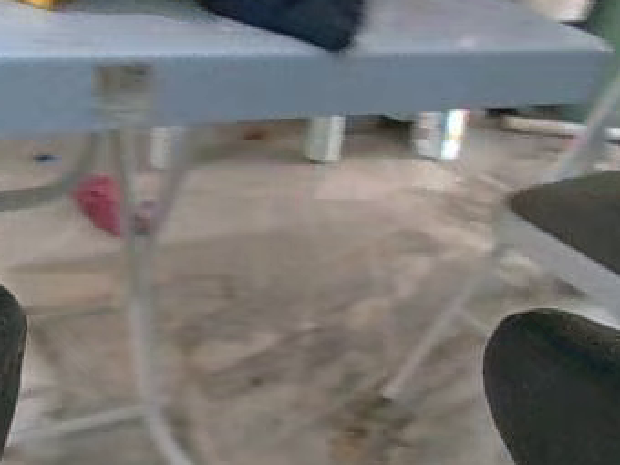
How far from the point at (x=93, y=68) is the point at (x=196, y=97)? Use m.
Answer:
Estimated: 0.061m.
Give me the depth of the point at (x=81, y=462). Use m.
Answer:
The point at (x=81, y=462) sits about 0.988m away.
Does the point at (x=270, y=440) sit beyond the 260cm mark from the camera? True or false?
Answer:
False.
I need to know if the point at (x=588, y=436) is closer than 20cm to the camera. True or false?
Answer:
True.
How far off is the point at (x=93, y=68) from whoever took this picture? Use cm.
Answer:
About 37.7cm.
